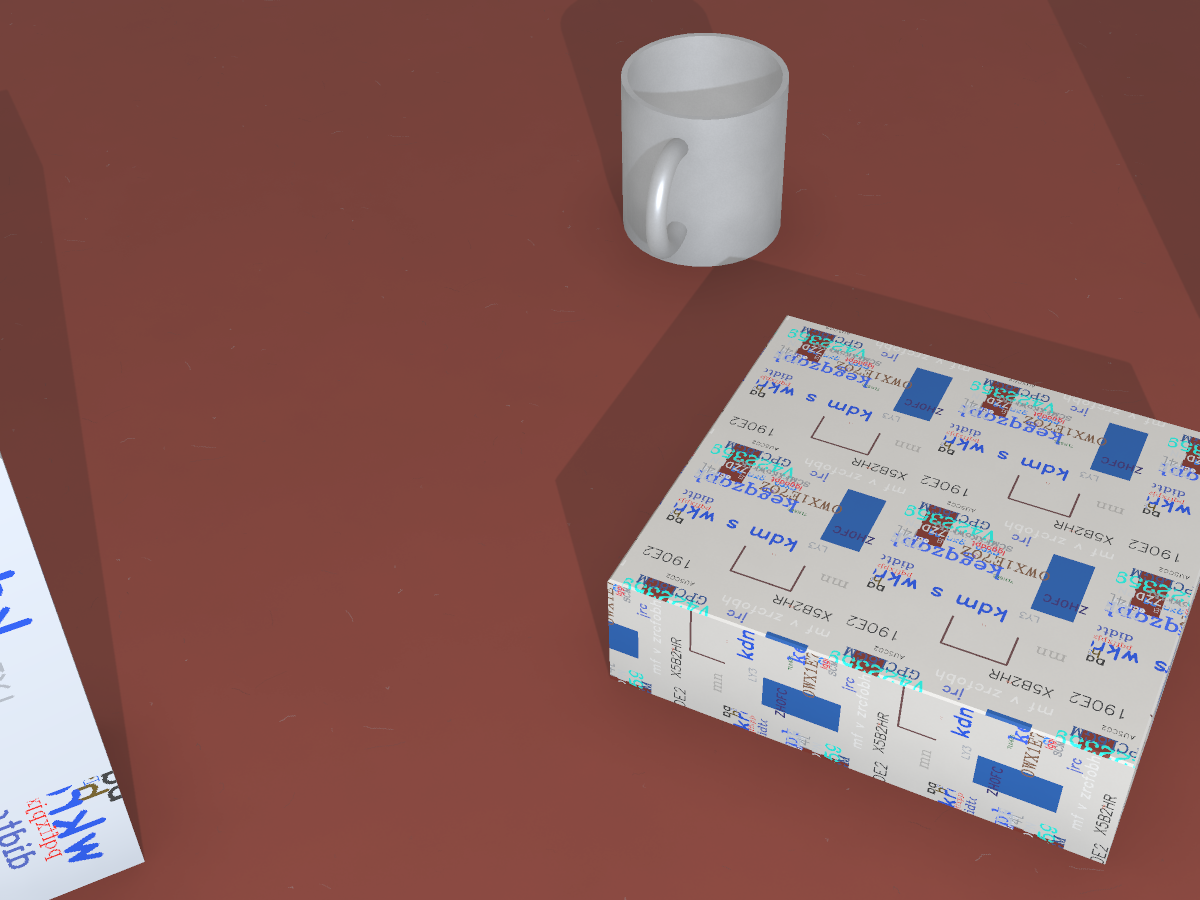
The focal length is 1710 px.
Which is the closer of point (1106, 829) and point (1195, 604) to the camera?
point (1106, 829)

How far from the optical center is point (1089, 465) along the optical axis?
2.145 feet

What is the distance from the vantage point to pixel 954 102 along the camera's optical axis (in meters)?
0.95

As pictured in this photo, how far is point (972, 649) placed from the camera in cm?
58.8

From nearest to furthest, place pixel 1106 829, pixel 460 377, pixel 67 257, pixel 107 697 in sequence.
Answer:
pixel 1106 829
pixel 107 697
pixel 460 377
pixel 67 257

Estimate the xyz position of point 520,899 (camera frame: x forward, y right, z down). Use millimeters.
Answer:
(584, -27, 153)

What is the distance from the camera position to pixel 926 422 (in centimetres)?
67.4

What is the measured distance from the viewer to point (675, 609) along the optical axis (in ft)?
2.00

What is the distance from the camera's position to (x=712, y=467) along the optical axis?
657 millimetres

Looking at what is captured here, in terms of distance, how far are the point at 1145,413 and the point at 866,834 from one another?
264 mm

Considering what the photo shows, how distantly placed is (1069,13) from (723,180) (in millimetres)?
332

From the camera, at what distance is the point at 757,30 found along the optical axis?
1.01m

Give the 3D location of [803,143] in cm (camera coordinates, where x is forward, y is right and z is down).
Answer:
(92.4, 11.0, -16.5)

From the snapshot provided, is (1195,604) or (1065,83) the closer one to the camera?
(1195,604)

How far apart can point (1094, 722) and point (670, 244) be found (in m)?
0.34

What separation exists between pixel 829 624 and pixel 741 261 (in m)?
0.29

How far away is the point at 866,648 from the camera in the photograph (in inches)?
23.20

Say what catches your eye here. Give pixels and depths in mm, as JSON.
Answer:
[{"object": "box", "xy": [923, 579], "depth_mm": 612}]
